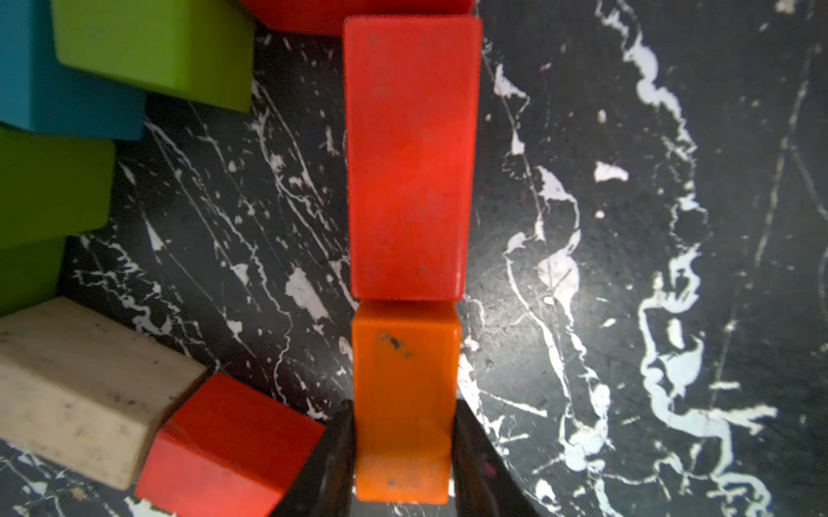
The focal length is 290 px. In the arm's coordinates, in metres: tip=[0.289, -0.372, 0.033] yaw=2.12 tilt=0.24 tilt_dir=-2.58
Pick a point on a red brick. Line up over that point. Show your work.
Red brick: at (410, 156)
Spot straight below the gripper: (406, 417)
Offset right in the image ~ 0.001 m
Offset up in the image ~ 0.076 m
Image right, in the arm's axes = (cos(yaw), sin(yaw)) = (cos(2.12), sin(2.12)) = (-0.522, 0.853)
Image up, in the arm's axes = (-sin(yaw), cos(yaw)) = (-0.853, -0.522)
Move = offset right * image right + offset up * image up = 0.001 * (-0.522, 0.853) + 0.076 * (-0.853, -0.522) = (-0.065, -0.039) m
New position = tip + move = (0.289, -0.372) + (-0.065, -0.039) = (0.224, -0.411) m
Distance to move = sqrt((-0.065)**2 + (-0.039)**2) = 0.076 m
Lined up already (within 0.02 m)? 0.076 >= 0.02, so no
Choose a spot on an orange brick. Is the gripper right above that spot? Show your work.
Orange brick: at (406, 380)
Spot straight below the gripper: (406, 417)
Offset right in the image ~ -0.001 m
Offset up in the image ~ 0.022 m
Image right, in the arm's axes = (cos(yaw), sin(yaw)) = (cos(2.12), sin(2.12)) = (-0.522, 0.853)
Image up, in the arm's axes = (-sin(yaw), cos(yaw)) = (-0.853, -0.522)
Move = offset right * image right + offset up * image up = -0.001 * (-0.522, 0.853) + 0.022 * (-0.853, -0.522) = (-0.018, -0.012) m
New position = tip + move = (0.289, -0.372) + (-0.018, -0.012) = (0.271, -0.384) m
Distance to move = sqrt((-0.018)**2 + (-0.012)**2) = 0.022 m
Lined up (within 0.02 m)? 0.022 >= 0.02, so no
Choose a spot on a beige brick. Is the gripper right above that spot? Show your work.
Beige brick: at (80, 384)
Spot straight below the gripper: (406, 417)
Offset right in the image ~ -0.102 m
Offset up in the image ~ 0.013 m
Image right, in the arm's axes = (cos(yaw), sin(yaw)) = (cos(2.12), sin(2.12)) = (-0.522, 0.853)
Image up, in the arm's axes = (-sin(yaw), cos(yaw)) = (-0.853, -0.522)
Move = offset right * image right + offset up * image up = -0.102 * (-0.522, 0.853) + 0.013 * (-0.853, -0.522) = (0.042, -0.094) m
New position = tip + move = (0.289, -0.372) + (0.042, -0.094) = (0.331, -0.466) m
Distance to move = sqrt(0.042**2 + (-0.094)**2) = 0.103 m
Lined up (within 0.02 m)? 0.103 >= 0.02, so no
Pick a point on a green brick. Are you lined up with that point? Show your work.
Green brick: at (152, 48)
Spot straight below the gripper: (406, 417)
Offset right in the image ~ -0.055 m
Offset up in the image ~ 0.097 m
Image right, in the arm's axes = (cos(yaw), sin(yaw)) = (cos(2.12), sin(2.12)) = (-0.522, 0.853)
Image up, in the arm's axes = (-sin(yaw), cos(yaw)) = (-0.853, -0.522)
Move = offset right * image right + offset up * image up = -0.055 * (-0.522, 0.853) + 0.097 * (-0.853, -0.522) = (-0.054, -0.098) m
New position = tip + move = (0.289, -0.372) + (-0.054, -0.098) = (0.235, -0.470) m
Distance to move = sqrt((-0.054)**2 + (-0.098)**2) = 0.112 m
Lined up (within 0.02 m)? 0.112 >= 0.02, so no
